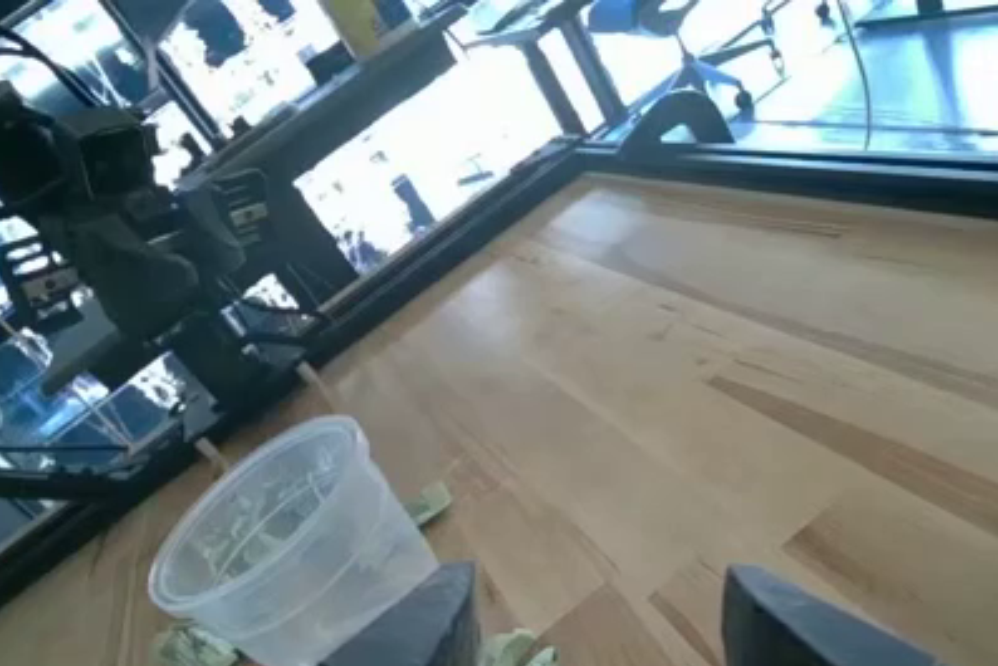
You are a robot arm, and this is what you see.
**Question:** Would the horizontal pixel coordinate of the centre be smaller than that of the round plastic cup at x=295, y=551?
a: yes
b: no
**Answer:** b: no

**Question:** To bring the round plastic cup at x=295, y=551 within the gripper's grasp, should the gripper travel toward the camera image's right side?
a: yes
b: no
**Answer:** b: no

